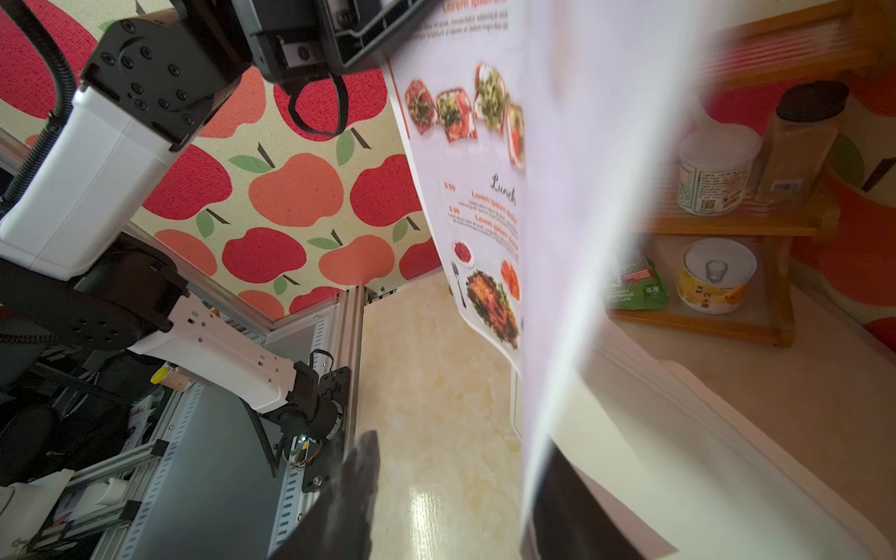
Input: If you kept only the pixel columns with index below width / 2, would the white-lidded jar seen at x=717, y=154 still be visible?
Output: No
Input: Suppose someone nudged the spice bottle seen at x=804, y=127 farther from the gripper. In the camera's view, would it shift left or right?
Output: Right
Input: Poking the white-lidded jar so it moves toward the image's vertical centre line: right or left side?
Output: Right
